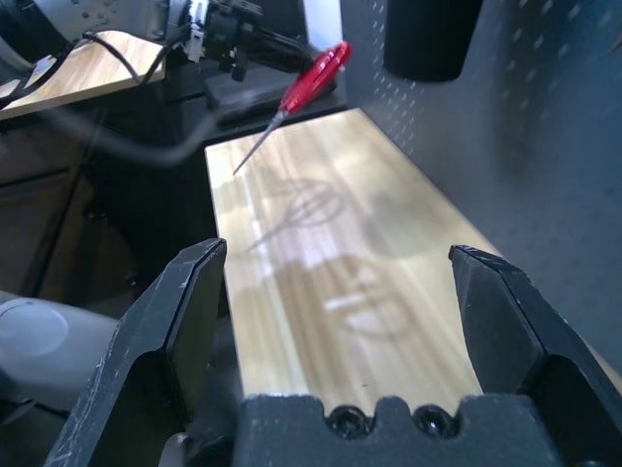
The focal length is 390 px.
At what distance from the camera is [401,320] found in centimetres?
37.6

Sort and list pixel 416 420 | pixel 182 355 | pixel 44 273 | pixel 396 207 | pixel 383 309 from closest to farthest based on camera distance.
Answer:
1. pixel 416 420
2. pixel 182 355
3. pixel 383 309
4. pixel 396 207
5. pixel 44 273

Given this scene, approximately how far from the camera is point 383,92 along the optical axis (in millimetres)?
604

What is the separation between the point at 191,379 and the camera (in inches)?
3.57

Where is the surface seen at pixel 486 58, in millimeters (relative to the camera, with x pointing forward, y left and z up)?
(355, -159, 158)

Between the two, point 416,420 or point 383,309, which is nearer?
point 416,420

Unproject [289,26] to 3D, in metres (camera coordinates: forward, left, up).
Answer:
(1.535, 0.084, 0.815)

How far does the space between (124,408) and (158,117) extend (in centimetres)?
87.6

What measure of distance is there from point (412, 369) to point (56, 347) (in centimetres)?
32.1

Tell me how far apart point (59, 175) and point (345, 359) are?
6.902ft

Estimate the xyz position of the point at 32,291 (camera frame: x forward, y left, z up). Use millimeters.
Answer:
(1304, 943, -198)

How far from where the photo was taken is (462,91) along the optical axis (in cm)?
40.5

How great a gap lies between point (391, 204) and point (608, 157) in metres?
0.264

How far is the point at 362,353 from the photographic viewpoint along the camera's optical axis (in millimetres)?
355

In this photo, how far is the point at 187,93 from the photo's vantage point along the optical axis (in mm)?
1246

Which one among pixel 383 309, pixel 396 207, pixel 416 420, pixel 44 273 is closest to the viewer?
pixel 416 420

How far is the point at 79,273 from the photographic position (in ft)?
4.590

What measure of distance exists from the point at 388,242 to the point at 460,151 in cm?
13.0

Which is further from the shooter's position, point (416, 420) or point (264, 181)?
point (264, 181)

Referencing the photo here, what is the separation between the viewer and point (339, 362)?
35.1cm

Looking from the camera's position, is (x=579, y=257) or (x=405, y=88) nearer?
(x=579, y=257)

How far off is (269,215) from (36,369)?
29.8cm

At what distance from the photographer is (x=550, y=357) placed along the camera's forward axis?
78 millimetres
